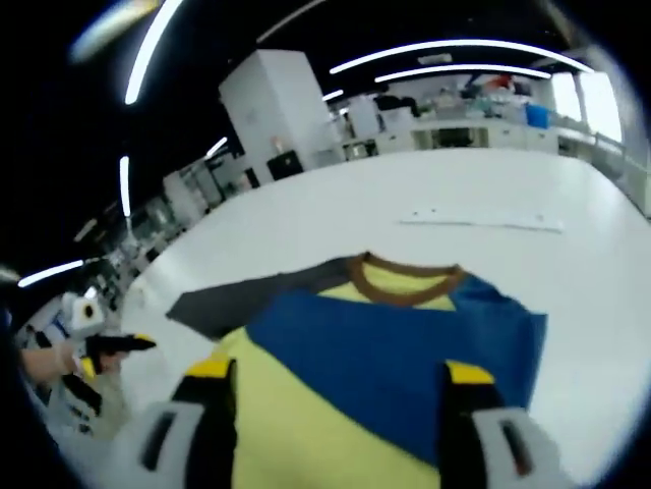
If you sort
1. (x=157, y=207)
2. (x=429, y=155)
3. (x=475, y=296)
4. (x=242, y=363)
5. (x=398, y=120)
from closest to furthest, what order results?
(x=475, y=296) → (x=242, y=363) → (x=429, y=155) → (x=398, y=120) → (x=157, y=207)

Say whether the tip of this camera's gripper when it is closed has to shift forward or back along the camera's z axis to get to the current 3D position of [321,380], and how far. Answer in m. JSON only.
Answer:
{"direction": "forward", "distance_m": 0.042}

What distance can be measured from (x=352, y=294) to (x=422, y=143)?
8.186ft

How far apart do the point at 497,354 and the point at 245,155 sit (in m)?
3.415

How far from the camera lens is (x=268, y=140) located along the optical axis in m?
2.391

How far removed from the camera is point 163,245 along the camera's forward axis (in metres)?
3.805

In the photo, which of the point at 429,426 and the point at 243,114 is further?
the point at 243,114

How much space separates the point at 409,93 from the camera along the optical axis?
402.0 centimetres

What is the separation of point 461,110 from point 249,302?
146.14 inches

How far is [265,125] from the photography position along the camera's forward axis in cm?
225.9

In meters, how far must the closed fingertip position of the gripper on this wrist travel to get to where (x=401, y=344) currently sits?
0.067

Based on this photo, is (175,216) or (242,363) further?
(175,216)

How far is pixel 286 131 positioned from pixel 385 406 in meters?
2.799

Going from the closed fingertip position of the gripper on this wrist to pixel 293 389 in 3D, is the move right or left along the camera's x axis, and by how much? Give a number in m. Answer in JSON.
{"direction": "left", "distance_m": 0.050}

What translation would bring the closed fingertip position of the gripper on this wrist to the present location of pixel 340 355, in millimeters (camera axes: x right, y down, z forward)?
(-7, 29, 58)

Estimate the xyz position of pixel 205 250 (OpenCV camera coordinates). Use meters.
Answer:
(-0.449, -0.048, 0.645)

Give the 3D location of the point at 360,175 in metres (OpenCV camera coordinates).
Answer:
(0.086, -0.297, 0.673)

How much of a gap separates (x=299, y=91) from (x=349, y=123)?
1004mm

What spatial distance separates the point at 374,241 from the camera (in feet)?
1.063

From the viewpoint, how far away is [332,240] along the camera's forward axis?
1.221 feet

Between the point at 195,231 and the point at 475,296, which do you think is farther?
the point at 195,231

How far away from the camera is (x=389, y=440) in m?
0.110

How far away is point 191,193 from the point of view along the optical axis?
14.544ft

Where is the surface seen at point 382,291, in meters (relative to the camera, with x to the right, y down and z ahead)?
(0.053, 0.031, 0.232)

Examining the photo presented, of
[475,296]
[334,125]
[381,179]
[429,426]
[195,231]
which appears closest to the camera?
[429,426]

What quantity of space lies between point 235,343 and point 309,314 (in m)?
0.107

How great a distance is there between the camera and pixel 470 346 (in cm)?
14.1
